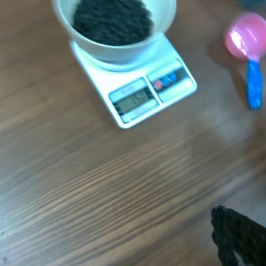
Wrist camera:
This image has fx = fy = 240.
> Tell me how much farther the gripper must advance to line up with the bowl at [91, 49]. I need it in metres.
0.277 m.
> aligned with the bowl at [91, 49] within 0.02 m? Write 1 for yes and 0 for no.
0
